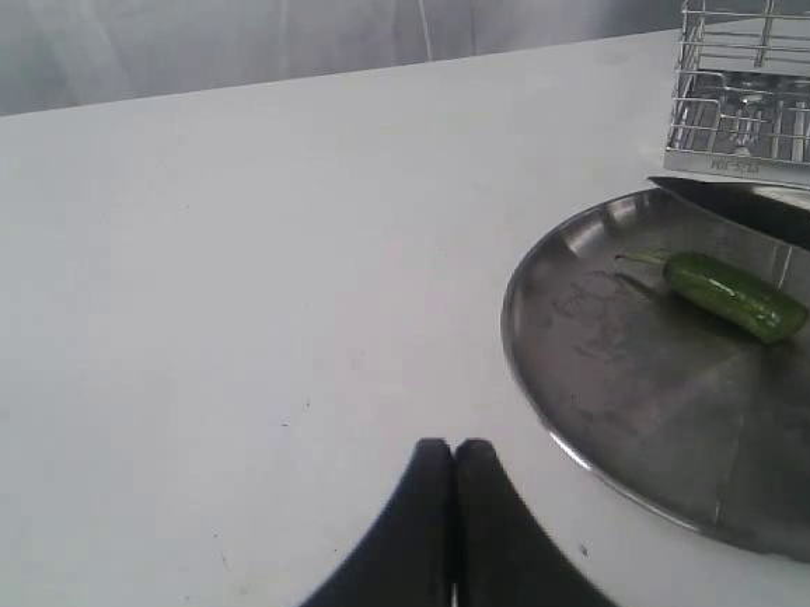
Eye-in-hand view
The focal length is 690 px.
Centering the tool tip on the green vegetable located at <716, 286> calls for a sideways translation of 134 mm to the right.
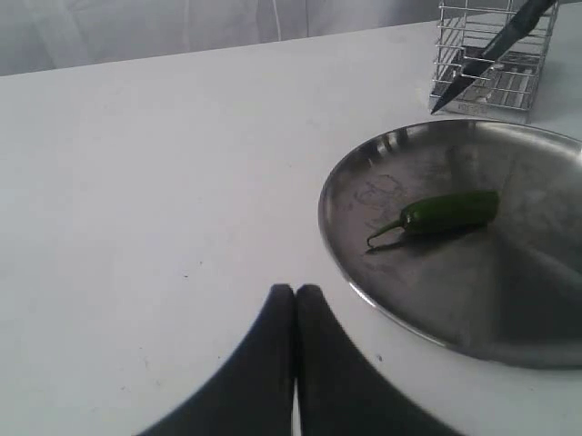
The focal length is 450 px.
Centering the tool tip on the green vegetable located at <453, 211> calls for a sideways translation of 118 mm to the right.
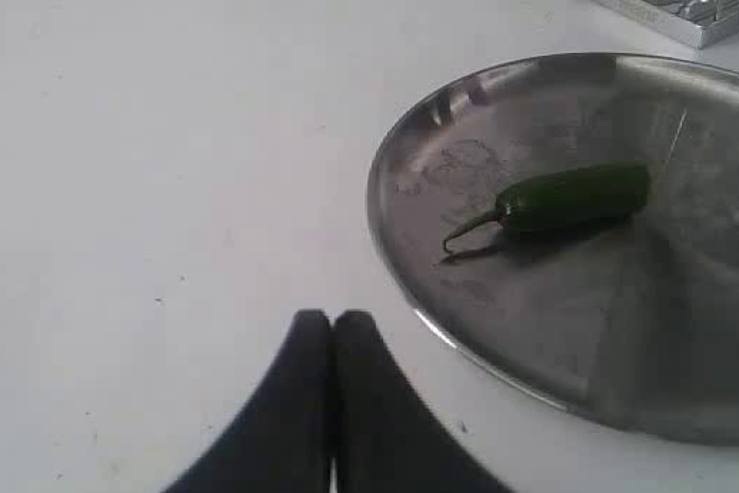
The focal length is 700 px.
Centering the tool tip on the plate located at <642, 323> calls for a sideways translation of 128 mm to the right.
